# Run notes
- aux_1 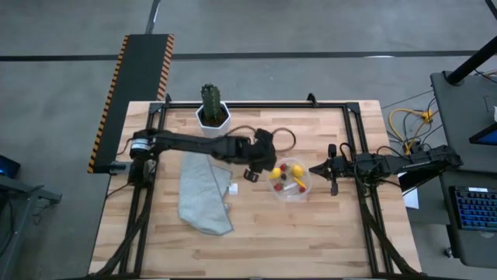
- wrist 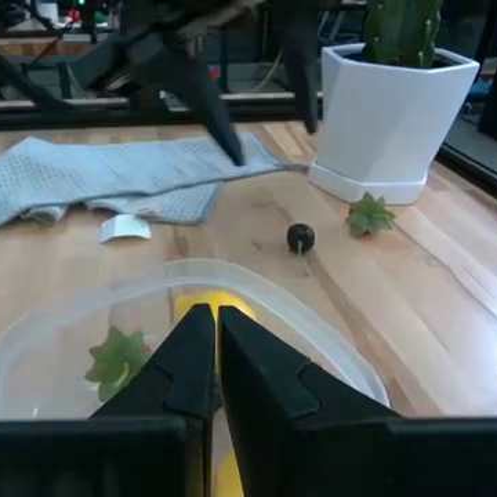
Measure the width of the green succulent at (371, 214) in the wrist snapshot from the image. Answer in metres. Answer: 0.037m
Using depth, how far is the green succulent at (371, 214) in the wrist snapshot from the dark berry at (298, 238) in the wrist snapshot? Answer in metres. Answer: 0.076m
